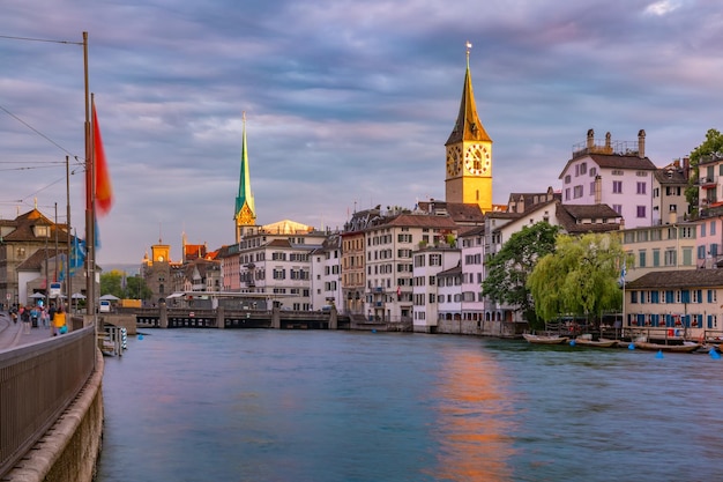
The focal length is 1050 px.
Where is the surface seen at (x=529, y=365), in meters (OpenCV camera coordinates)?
(10.32, 7.66, 64.69)

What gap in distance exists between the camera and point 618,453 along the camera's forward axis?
3067 cm

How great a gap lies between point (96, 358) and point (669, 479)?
1746cm

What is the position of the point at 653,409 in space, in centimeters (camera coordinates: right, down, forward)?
(1137, 657, 4106)

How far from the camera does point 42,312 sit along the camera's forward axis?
237 feet

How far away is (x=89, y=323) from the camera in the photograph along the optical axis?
4075 centimetres

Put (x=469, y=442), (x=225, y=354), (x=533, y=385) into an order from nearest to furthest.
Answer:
(x=469, y=442) → (x=533, y=385) → (x=225, y=354)

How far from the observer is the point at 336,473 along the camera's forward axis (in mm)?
27344

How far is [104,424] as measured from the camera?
34.8 meters

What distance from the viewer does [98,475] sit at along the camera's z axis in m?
25.8

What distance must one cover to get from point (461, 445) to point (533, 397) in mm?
14776

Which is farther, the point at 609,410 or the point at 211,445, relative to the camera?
the point at 609,410

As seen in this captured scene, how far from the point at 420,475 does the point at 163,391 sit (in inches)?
902

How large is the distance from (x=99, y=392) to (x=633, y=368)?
4070 cm

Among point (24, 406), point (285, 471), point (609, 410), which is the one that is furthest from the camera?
point (609, 410)

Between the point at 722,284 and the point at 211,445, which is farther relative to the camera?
the point at 722,284

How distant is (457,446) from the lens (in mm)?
31438

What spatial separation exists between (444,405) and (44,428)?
28.8m

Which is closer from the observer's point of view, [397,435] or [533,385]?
[397,435]

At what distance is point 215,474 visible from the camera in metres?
26.5

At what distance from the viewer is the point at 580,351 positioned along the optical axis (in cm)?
7944

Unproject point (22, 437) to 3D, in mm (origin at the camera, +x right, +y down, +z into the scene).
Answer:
(-4308, 2496, 13391)

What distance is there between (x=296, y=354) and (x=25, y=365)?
65.3 m
